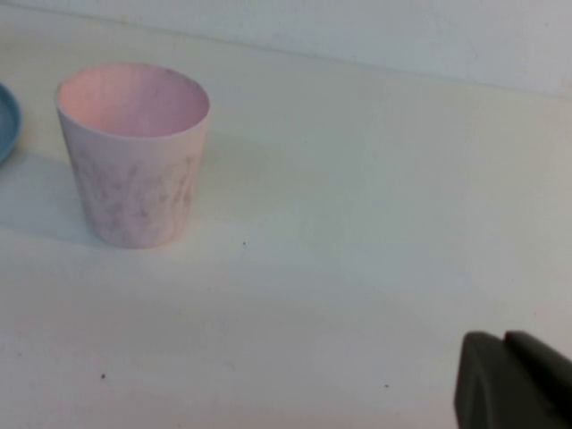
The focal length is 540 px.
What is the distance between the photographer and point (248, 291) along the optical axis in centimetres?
31.5

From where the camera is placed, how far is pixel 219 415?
25.4 centimetres

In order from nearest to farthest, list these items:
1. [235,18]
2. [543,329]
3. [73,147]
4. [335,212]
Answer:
1. [73,147]
2. [543,329]
3. [335,212]
4. [235,18]

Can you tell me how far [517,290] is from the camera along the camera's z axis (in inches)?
14.12

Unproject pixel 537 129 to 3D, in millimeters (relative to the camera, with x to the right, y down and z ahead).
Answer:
(251, -96, 541)

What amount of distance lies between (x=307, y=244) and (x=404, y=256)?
0.219 feet

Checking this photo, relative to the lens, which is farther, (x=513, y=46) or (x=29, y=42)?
(x=513, y=46)

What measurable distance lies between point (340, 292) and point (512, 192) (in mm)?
205

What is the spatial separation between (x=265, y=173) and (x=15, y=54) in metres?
0.249

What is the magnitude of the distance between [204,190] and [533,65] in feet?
1.312

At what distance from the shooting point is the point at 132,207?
0.956ft

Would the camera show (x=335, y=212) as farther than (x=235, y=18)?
No

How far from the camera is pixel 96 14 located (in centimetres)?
55.0

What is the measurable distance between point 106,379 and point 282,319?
0.097 meters

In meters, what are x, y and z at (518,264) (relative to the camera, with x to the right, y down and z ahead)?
(0.162, 0.026, 0.379)

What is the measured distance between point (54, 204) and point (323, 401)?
0.666ft

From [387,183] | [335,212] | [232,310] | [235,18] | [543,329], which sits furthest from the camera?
[235,18]

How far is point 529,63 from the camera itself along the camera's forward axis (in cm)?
57.2

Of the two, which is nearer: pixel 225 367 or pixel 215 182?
pixel 225 367

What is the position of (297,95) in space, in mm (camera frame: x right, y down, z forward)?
(12, -122, 506)

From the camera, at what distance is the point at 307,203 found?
1.270 feet

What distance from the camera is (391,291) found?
336 millimetres

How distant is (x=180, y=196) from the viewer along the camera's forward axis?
30.3 centimetres
